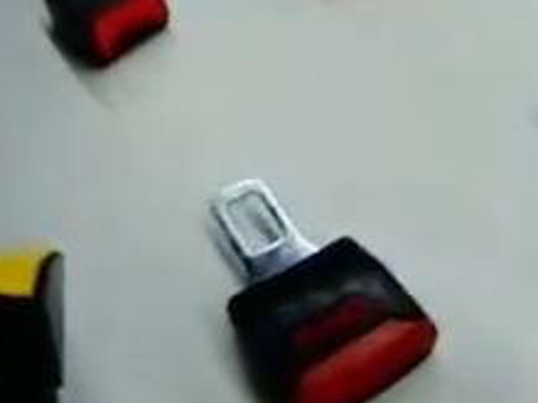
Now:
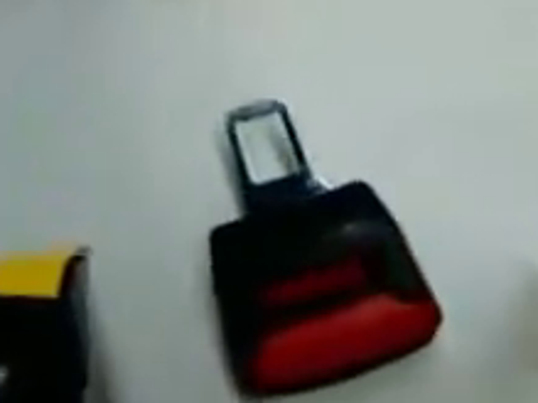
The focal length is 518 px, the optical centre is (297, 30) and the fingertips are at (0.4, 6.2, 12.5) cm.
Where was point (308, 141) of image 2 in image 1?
[282, 212]
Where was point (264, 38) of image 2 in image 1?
[219, 127]
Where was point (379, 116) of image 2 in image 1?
[331, 181]
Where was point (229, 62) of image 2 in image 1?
[194, 153]
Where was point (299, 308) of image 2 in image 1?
[320, 346]
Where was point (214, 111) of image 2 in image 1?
[194, 201]
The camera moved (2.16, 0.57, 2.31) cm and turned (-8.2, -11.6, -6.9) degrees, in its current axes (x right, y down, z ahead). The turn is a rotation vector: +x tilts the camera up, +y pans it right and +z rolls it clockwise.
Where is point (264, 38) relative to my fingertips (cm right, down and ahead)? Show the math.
In image 1: (219, 127)
Lens distortion: small
Without the rotation = (219, 127) rotated by (8.2, 11.6, 6.9) degrees = (318, 48)
Shift in x = 318 - 264 = 54 px
Pixels from centre = 318 - 297 = 21 px
Depth = (focal length * move right - pixels from centre * move ahead) / shift = (518 * 2.16 - 21 * 2.31) / 54 = (1118.88 - 48.51) / 54 = 1070.37 / 54 = 19.8 cm
Right of the camera = (x - centre x) * depth / focal length = (264 - 297) * 19.8 / 518 = -1.3 cm
Down from the camera = (y - centre y) * depth / focal length = (38 - 30) * 19.8 / 518 = 0.3 cm
From the fingertips = (right, down, depth) - fingertips = (-1.3, 0.3, 19.8) - (0.4, 6.2, 12.5) = (-1.7, -5.9, 7.3) cm
Would the fingertips close on that exact spot? no
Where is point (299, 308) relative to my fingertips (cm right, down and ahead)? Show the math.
In image 1: (320, 346)
Lens distortion: significant, but it mostly cancels in the depth
Without the rotation = (320, 346) rotated by (8.2, 11.6, 6.9) degrees = (389, 264)
Shift in x = 389 - 299 = 90 px
Pixels from centre = 389 - 297 = 92 px
Depth = (focal length * move right - pixels from centre * move ahead) / shift = (518 * 2.16 - 92 * 2.31) / 90 = (1118.88 - 212.52) / 90 = 906.36 / 90 = 10.1 cm
Right of the camera ≈ 0.0 cm
Down from the camera ≈ 6.0 cm
From the fingertips = (right, down, depth) - fingertips = (0.0, 6.0, 10.1) - (0.4, 6.2, 12.5) = (-0.4, -0.2, -2.4) cm
Would the fingertips close on that exact spot? yes
